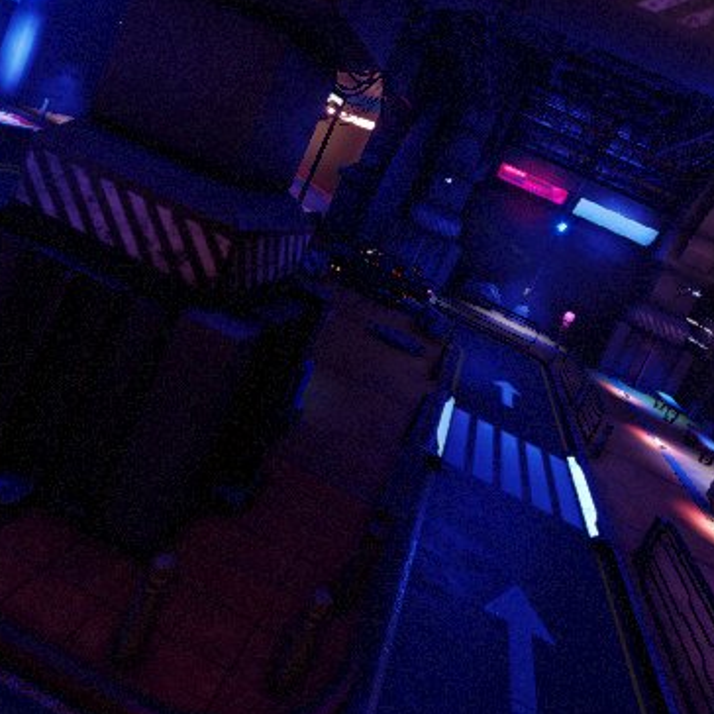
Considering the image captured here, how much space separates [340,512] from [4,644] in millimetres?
4760

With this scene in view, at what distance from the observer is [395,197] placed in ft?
104

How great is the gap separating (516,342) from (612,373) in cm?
636

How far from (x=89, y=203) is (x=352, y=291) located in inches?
689

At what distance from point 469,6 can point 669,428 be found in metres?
22.7

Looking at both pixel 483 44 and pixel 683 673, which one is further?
pixel 483 44

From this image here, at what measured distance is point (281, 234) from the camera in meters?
8.39

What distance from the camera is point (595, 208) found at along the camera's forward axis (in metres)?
32.6

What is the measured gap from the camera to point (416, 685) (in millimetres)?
7728

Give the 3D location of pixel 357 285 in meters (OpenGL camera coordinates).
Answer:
(0.11, 3.23, -27.10)

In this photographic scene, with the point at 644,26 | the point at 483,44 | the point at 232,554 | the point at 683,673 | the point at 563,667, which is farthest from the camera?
the point at 483,44

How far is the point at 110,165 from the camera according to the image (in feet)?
23.6

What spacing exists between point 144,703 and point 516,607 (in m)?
5.82

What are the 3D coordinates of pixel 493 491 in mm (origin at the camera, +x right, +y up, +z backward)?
(2885, -2704, -13402)

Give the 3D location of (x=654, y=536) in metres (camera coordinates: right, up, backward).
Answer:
(5.74, -3.37, -12.21)

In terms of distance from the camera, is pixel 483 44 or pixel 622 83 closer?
pixel 483 44

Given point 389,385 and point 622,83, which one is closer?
point 389,385

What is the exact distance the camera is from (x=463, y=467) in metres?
13.9

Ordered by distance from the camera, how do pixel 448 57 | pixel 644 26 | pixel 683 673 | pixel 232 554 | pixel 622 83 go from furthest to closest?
pixel 448 57 → pixel 622 83 → pixel 683 673 → pixel 232 554 → pixel 644 26

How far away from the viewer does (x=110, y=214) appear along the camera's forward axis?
23.9 feet

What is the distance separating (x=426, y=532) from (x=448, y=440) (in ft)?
14.3

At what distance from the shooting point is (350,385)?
1502cm

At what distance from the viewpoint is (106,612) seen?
6.69m
